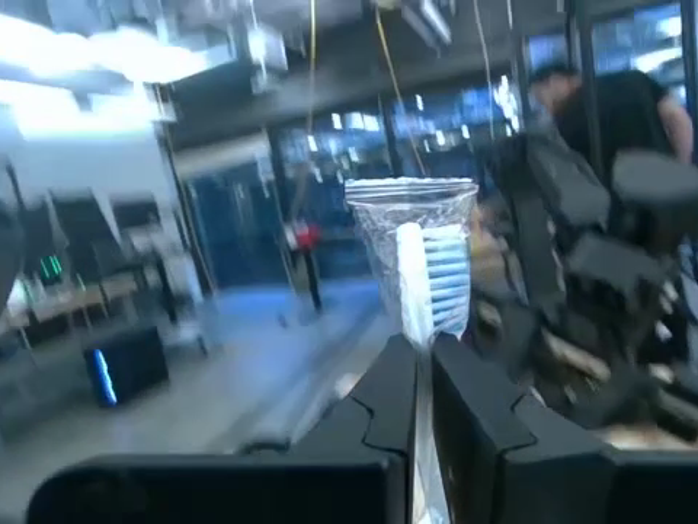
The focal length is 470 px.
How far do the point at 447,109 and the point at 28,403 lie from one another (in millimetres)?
4076

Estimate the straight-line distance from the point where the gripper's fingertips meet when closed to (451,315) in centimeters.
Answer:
1.0

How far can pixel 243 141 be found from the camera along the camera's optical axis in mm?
5111

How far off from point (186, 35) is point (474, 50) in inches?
102.89

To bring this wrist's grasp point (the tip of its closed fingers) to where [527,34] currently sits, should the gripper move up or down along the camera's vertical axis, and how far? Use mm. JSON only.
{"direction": "up", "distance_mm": 1938}

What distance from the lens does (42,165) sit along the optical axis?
4.297m

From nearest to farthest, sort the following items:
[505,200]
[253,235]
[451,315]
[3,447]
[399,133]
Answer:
[451,315] → [505,200] → [3,447] → [399,133] → [253,235]

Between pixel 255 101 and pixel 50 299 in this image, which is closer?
pixel 50 299

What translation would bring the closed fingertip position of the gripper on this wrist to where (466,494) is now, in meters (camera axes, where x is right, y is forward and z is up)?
(0.001, -0.036, -0.016)

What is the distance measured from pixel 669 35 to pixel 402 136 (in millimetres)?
2315

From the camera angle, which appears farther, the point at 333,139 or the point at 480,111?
the point at 333,139

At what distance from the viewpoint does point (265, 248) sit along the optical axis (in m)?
5.256

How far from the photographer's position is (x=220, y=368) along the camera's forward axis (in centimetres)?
400.3

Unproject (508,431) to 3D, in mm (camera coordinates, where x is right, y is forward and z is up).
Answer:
(21, 62, -23)

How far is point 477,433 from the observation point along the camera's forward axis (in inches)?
2.56

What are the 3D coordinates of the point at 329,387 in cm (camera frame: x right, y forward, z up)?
(-12.9, 320.3, -85.3)

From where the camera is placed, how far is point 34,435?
10.907 feet

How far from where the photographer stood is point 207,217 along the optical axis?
5.435 m

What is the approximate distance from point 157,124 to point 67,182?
118.8 centimetres

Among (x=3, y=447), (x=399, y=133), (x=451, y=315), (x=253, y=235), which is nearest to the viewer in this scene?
(x=451, y=315)

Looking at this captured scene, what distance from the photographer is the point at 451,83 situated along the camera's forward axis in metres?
4.209

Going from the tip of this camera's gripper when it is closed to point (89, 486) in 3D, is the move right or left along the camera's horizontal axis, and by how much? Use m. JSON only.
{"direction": "left", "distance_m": 0.037}

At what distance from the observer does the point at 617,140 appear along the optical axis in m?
1.633

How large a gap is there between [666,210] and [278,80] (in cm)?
492.8

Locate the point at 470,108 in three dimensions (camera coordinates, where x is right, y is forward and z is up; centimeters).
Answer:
(109.9, 419.2, 138.5)

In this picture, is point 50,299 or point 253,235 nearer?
point 50,299

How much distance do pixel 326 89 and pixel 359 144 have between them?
0.635 m
